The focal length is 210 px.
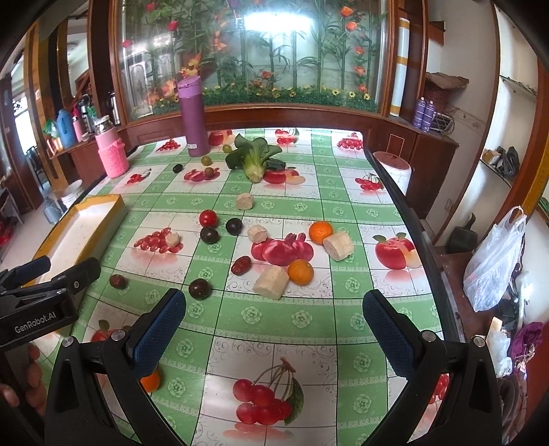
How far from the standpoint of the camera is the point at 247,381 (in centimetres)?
17.1

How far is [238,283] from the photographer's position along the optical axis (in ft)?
0.849

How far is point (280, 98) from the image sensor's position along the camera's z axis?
1110 mm

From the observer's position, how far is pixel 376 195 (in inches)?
15.62

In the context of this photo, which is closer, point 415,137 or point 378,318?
point 378,318

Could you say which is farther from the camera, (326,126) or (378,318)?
(326,126)

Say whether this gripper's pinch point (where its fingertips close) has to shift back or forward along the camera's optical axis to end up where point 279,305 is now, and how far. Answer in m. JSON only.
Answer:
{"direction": "forward", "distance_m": 0.108}

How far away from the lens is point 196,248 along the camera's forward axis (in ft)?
0.982

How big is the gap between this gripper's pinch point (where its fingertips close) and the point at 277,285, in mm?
105

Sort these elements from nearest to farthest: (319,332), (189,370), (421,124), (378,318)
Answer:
(378,318), (189,370), (319,332), (421,124)

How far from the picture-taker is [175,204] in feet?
1.232

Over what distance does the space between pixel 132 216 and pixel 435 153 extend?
5.262 feet

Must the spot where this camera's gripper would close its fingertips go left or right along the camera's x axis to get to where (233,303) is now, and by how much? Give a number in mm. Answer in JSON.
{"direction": "left", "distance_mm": 48}

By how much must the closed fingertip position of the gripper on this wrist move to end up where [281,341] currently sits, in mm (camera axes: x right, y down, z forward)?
(8, 85, 75)

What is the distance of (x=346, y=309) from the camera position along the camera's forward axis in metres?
0.230

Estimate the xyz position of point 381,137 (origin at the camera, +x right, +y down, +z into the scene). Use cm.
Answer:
(71.5, -60.3, 116.8)

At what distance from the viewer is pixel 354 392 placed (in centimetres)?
15.5

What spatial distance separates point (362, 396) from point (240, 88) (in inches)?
56.76

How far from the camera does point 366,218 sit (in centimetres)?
34.7

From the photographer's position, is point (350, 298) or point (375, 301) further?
point (350, 298)

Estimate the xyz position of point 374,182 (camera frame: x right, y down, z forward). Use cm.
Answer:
(23.2, -10.7, 43.3)

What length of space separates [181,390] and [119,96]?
65.46 inches

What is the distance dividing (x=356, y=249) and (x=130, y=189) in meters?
0.510

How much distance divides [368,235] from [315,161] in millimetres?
261

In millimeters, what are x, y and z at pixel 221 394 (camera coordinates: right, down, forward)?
(-51, 165, 158)

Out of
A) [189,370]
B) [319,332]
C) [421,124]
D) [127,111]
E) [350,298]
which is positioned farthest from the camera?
[127,111]

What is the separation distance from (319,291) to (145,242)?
28.0 centimetres
